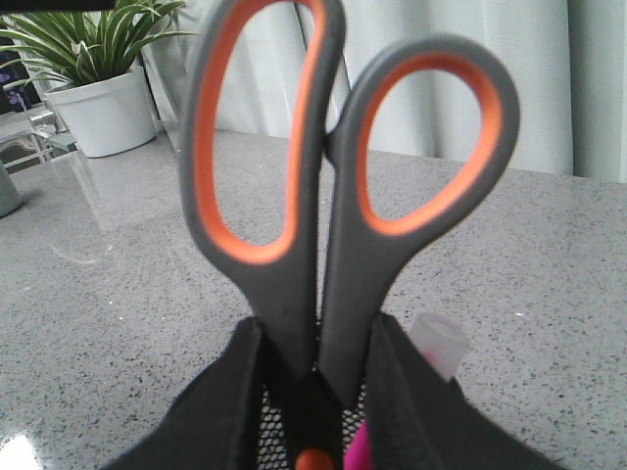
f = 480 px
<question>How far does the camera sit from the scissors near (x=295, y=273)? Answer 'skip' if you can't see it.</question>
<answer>11.3 cm</answer>
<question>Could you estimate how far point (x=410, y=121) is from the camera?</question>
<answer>56.4 cm</answer>
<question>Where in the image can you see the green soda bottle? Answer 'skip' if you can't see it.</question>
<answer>skip</answer>
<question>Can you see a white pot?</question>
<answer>Yep</answer>
